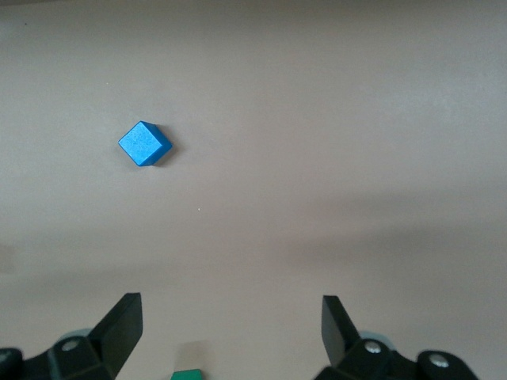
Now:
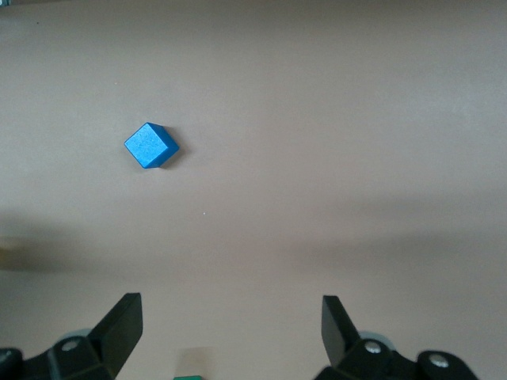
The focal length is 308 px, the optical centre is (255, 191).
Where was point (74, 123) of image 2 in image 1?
[66, 123]
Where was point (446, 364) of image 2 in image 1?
on the gripper
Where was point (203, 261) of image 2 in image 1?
[200, 256]
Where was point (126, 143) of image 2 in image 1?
[120, 142]
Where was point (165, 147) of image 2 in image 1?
[159, 145]
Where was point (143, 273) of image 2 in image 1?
[140, 270]
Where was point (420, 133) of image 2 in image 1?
[404, 125]
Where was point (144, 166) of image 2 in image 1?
[139, 164]
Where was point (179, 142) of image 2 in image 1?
[172, 139]
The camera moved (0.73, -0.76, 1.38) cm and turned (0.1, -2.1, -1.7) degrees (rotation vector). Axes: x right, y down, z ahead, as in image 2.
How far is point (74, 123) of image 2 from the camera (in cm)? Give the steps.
Match in image 1: (66, 123)
Lens distortion: small
With the camera's turn undone = (66, 123) rotated by (-0.1, 2.1, 1.7) degrees = (83, 120)
Parallax in x = 83 - 74 = 9 px, too small to triangulate
Estimated depth: about 49.0 cm
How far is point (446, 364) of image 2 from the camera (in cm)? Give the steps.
Match in image 1: it moves with the camera, so can't triangulate
Estimated depth: about 9.3 cm
